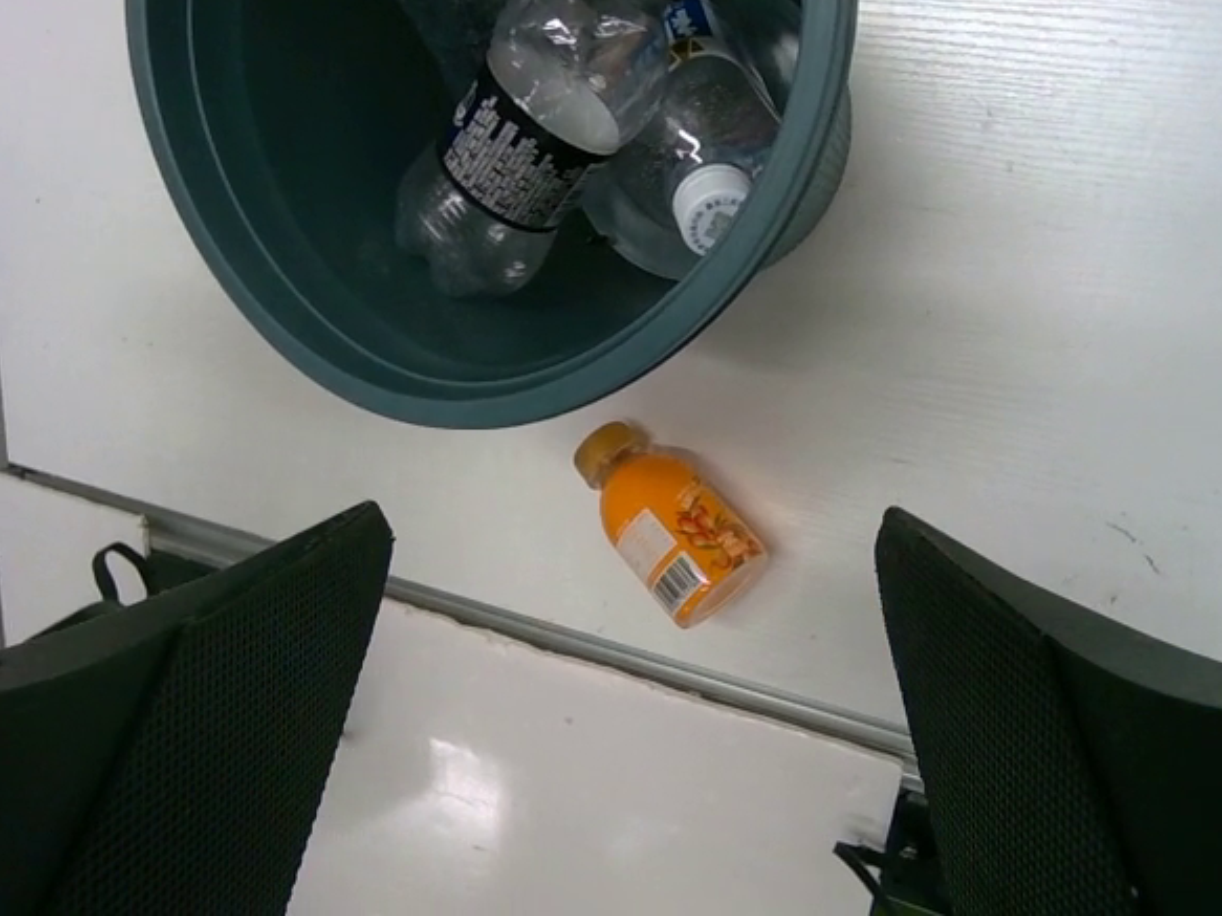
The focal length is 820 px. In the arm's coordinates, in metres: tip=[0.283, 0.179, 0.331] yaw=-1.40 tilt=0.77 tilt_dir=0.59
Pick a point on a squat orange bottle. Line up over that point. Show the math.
Squat orange bottle: at (694, 554)
Where the gripper would land: (872, 348)
Gap right in the picture ≈ -0.076 m
Gap up in the picture ≈ -0.104 m
Picture right, in the arm's axes = (cos(yaw), sin(yaw)) = (cos(-1.40), sin(-1.40)) = (0.170, -0.985)
Picture up, in the arm's axes = (-sin(yaw), cos(yaw)) = (0.985, 0.170)
Move = gap right * picture right + gap up * picture up = -0.076 * (0.170, -0.985) + (-0.104) * (0.985, 0.170) = (-0.115, 0.057) m
New position = tip + move = (0.283, 0.179) + (-0.115, 0.057) = (0.168, 0.236) m
Distance to move = sqrt((-0.115)^2 + 0.057^2) = 0.128 m
Lined up before the move (within 0.02 m)? 0.128 >= 0.02, so no
